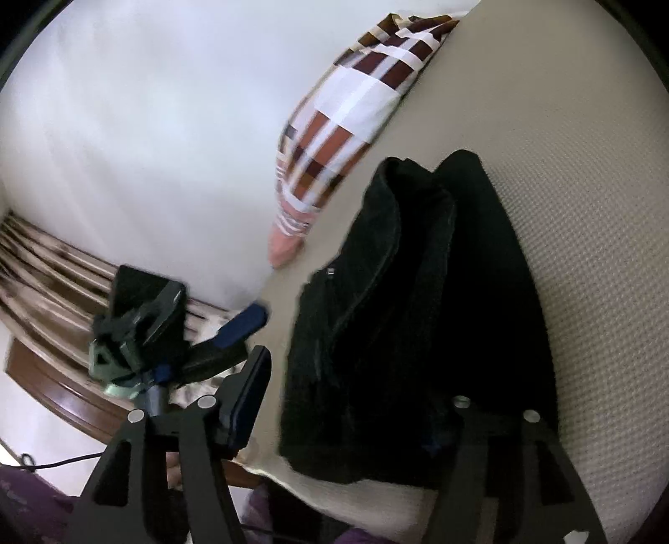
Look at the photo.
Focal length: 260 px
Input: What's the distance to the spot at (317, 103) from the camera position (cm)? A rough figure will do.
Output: 44
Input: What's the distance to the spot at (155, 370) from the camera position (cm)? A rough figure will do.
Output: 17
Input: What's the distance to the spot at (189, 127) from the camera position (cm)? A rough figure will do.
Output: 56
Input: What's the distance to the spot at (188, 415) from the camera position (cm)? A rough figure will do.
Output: 7
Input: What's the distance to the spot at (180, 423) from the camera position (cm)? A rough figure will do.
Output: 7
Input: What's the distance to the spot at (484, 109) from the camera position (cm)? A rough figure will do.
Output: 16
